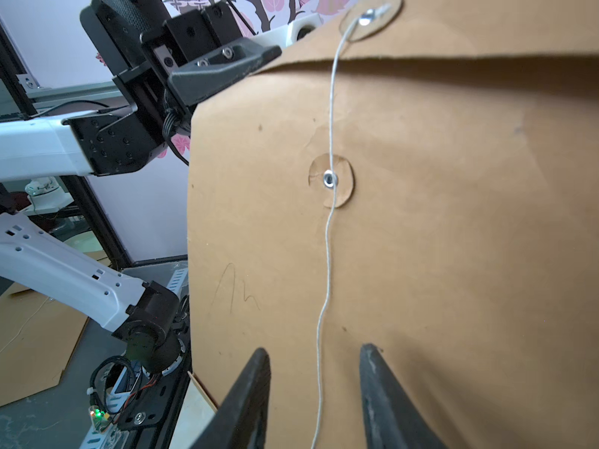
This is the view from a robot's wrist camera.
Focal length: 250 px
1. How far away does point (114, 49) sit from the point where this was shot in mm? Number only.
215
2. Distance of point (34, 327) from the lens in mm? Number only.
603
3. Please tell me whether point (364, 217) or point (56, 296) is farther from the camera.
point (56, 296)
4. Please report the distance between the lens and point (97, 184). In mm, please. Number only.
663
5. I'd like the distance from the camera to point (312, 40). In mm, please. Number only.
107
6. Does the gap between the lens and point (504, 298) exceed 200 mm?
No.
